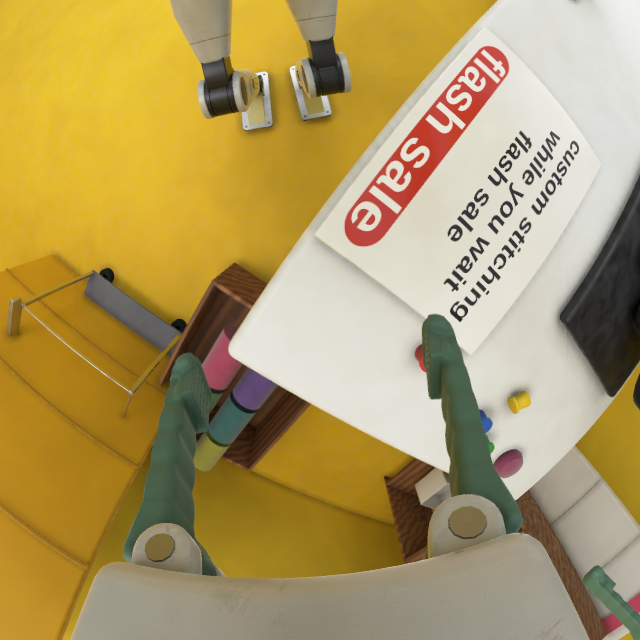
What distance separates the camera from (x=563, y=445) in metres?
0.560

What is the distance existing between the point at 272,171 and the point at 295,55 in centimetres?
46.9

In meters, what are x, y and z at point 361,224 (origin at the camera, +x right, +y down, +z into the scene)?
(0.051, -0.118, 0.375)

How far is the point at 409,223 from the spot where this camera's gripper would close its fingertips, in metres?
0.273

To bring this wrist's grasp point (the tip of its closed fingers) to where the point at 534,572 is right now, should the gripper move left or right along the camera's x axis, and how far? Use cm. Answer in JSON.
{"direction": "right", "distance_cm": 4.2}

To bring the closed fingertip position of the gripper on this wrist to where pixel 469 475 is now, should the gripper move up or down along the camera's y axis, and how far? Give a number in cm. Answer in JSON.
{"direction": "down", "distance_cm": 2.0}

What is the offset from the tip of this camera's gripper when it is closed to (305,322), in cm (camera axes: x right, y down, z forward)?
(-1.5, -1.9, 25.2)

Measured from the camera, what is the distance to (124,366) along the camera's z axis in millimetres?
936

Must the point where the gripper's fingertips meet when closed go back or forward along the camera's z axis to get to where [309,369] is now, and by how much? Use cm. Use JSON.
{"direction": "forward", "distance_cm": 27.9}

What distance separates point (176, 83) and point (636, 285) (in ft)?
4.920

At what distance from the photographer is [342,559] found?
130.2 cm

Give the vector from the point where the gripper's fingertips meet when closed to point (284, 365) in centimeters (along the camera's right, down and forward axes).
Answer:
(-4.7, 4.4, 27.5)

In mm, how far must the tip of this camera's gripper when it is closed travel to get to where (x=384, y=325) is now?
274

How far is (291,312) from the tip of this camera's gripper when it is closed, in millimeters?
251

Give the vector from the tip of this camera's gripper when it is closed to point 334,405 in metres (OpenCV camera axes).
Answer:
(0.027, 0.111, 0.303)

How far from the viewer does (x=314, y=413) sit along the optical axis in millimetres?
1379

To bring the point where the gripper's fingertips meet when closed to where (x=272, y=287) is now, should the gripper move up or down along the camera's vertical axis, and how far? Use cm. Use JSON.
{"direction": "up", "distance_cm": 6.5}

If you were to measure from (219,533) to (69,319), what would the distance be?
104.9cm

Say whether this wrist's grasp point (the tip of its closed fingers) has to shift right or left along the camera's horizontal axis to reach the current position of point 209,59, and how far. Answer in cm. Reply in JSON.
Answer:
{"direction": "left", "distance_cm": 20.1}

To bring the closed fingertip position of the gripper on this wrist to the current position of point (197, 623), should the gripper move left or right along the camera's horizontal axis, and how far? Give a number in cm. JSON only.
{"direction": "left", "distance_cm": 1.7}
